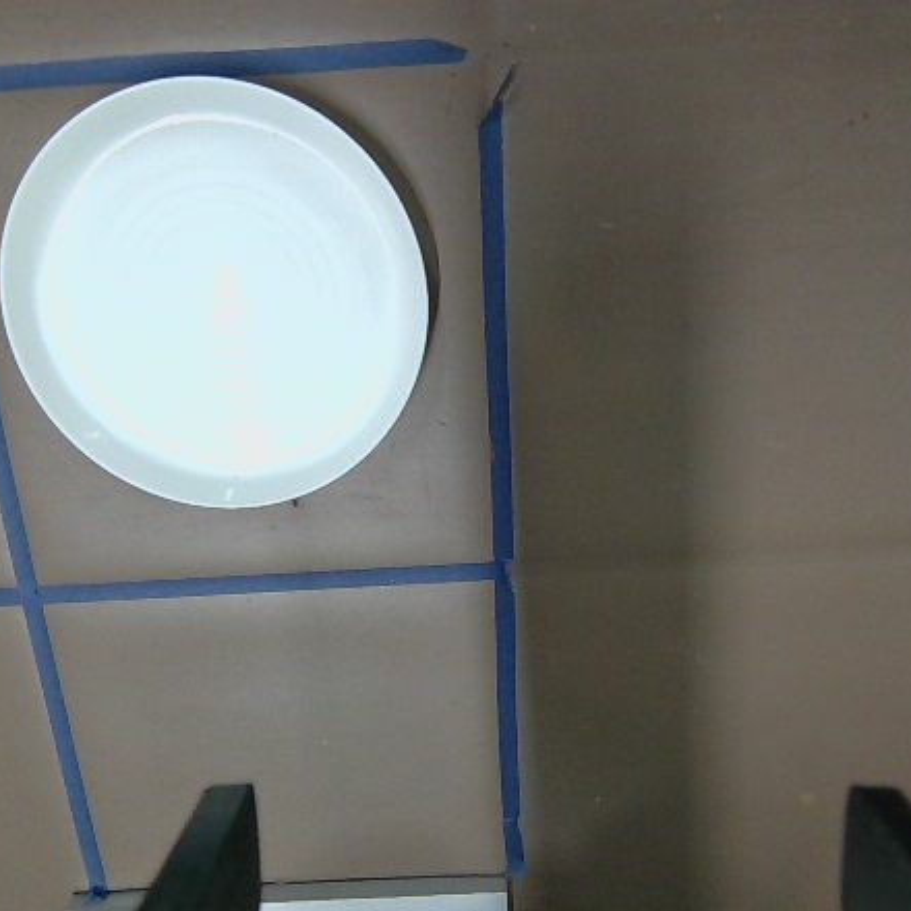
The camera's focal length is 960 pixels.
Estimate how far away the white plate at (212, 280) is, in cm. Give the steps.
True size ≈ 18.6 cm
Opposite edges: (214, 79), (214, 506)
Size in the image = 506 - 79 = 427 px
Depth = focal length × true size / size in the image = 960 × 18.6 / 427 = 41.8 cm
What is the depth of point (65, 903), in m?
0.548
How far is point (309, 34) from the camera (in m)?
0.393
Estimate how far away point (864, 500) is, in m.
0.463
